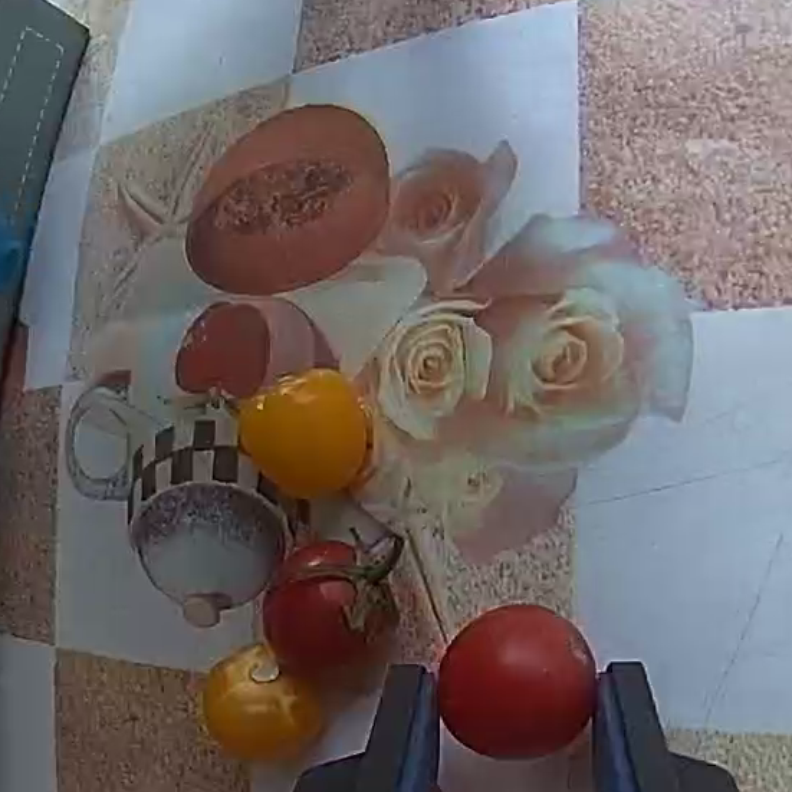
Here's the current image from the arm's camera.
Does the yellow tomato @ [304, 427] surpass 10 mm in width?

yes

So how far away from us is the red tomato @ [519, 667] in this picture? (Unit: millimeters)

117 mm

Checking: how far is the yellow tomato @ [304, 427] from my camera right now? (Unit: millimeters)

143 mm

